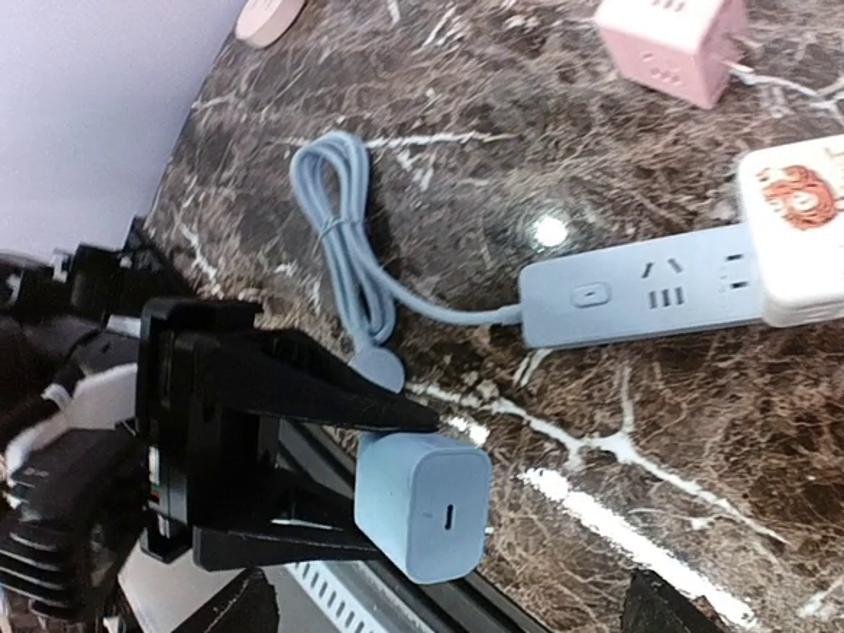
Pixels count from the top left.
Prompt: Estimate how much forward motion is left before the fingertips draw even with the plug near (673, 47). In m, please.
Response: It's 0.166 m.

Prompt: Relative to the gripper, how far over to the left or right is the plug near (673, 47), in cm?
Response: Best guess: 10.3 cm to the right.

